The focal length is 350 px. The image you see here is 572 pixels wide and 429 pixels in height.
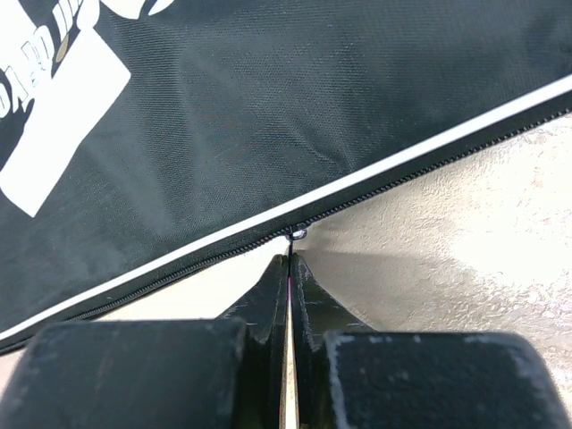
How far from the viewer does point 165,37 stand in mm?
125

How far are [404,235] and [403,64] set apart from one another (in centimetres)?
6.1

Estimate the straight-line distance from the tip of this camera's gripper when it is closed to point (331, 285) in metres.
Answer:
0.020

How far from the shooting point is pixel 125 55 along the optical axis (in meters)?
0.131

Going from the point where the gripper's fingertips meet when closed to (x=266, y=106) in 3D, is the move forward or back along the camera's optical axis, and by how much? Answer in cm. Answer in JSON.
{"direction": "back", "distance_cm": 2.3}

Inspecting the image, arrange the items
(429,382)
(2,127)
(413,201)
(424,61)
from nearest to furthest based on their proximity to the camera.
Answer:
(429,382) < (424,61) < (413,201) < (2,127)

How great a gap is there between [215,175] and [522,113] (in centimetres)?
10.6

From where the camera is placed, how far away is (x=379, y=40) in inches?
4.38

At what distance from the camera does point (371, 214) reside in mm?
137

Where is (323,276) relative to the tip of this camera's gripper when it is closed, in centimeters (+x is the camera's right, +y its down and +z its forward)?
(1.5, 0.6, 0.1)

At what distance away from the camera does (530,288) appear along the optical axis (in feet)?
0.405

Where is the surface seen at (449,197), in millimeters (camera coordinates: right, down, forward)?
(56, -8, 126)

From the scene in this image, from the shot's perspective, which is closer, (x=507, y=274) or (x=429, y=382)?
(x=429, y=382)

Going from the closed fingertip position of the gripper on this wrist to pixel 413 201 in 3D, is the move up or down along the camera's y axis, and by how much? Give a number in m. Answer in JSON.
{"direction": "up", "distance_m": 0.025}

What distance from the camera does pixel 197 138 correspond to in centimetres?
13.5

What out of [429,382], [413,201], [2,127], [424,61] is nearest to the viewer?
[429,382]

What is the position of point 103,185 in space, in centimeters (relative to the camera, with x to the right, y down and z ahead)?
(-8.3, -1.5, 15.2)

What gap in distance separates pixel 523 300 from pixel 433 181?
54 mm

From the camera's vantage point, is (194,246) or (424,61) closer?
(424,61)

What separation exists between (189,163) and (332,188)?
0.057 metres

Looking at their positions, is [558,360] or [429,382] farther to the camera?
[558,360]

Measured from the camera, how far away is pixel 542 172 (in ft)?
0.373

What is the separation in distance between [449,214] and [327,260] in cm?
5.1

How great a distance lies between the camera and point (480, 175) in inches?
4.72

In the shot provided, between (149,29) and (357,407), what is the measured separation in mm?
141

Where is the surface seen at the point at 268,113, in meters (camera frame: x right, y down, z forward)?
(-0.009, -0.038, 0.127)

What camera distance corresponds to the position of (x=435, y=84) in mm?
110
